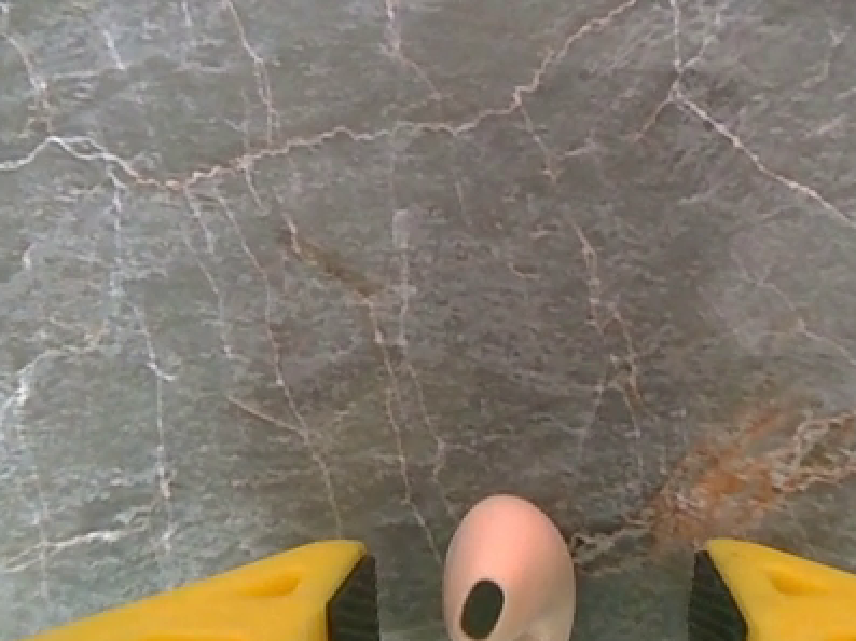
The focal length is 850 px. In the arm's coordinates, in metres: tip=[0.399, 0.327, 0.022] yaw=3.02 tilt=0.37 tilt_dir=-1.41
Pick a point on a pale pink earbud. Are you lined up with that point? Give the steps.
Pale pink earbud: at (509, 568)
Spot straight below the gripper: (533, 577)
Error right in the picture ≈ -0.001 m
Error up in the picture ≈ 0.004 m
Picture right, in the arm's axes = (cos(yaw), sin(yaw)) = (cos(3.02), sin(3.02)) = (-0.993, 0.121)
Picture up, in the arm's axes = (-sin(yaw), cos(yaw)) = (-0.121, -0.993)
Move = error right · picture right + error up · picture up = -0.001 · (-0.993, 0.121) + 0.004 · (-0.121, -0.993) = (0.001, -0.004) m
Goal = tip + move = (0.399, 0.327) + (0.001, -0.004) = (0.400, 0.323) m
Length of the move = √(0.001² + (-0.004)²) = 0.004 m
Lined up (within 0.02 m)? 0.004 < 0.02, so yes
